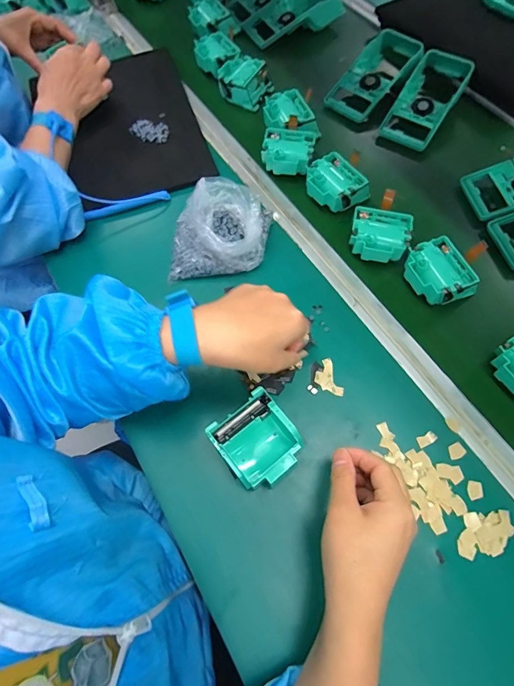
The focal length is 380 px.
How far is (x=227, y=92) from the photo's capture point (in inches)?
25.41

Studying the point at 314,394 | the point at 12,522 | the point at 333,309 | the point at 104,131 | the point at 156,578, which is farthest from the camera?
the point at 104,131

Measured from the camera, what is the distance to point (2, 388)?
29.5cm

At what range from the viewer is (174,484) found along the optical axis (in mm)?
433

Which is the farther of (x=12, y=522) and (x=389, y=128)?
(x=389, y=128)

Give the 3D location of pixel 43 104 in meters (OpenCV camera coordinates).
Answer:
(-0.287, -0.321, 0.511)

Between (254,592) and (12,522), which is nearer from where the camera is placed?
(12,522)

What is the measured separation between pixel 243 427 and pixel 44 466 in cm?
17.8

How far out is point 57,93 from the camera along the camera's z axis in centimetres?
51.8

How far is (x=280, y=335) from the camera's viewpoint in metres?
0.346

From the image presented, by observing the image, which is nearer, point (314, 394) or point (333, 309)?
point (314, 394)

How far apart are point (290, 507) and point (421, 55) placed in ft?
2.412

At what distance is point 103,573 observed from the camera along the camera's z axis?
0.894 feet

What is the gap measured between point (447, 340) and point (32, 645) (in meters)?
0.469

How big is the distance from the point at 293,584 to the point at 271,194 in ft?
1.592

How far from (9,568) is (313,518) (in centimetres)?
25.2

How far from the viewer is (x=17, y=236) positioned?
45.4 cm

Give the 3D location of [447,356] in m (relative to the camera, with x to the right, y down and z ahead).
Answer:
(0.232, 0.016, 0.458)

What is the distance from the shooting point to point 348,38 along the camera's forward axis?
754 mm

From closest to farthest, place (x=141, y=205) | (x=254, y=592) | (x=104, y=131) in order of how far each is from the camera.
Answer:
(x=254, y=592) → (x=141, y=205) → (x=104, y=131)

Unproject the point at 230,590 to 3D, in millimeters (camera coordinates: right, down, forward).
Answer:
(-25, 231, 354)

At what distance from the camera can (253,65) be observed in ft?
2.118

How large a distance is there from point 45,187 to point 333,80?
50.5 centimetres
